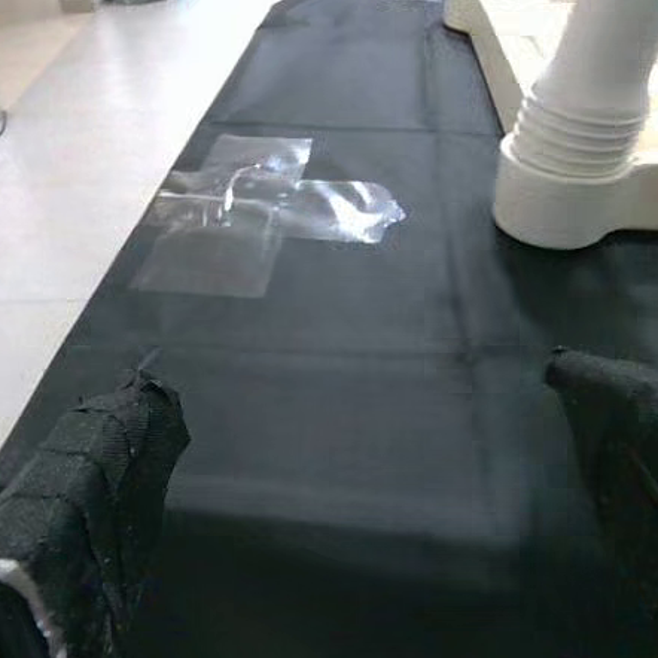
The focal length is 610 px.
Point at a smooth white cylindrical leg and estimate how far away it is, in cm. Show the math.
Location: (569, 149)
Edges: (537, 81), (647, 113)
Size in pixels = √((647 − 537)² + (113 − 81)²) = 115 px
Physical size ≈ 5.0 cm
Depth = focal length × physical size ÷ size in pixels = 610 × 5.0 ÷ 115 = 26.5 cm
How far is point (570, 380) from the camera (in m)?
0.098
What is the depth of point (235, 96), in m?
0.457
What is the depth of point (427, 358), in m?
0.249
